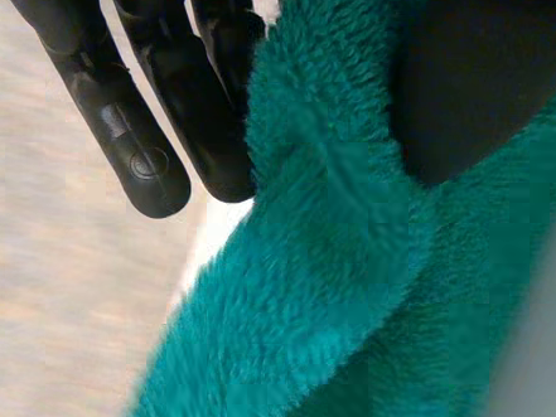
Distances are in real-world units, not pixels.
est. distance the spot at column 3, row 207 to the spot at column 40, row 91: 12.1 cm.
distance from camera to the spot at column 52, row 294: 48.8 cm.
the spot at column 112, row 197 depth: 52.2 cm.
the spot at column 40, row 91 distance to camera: 49.9 cm.
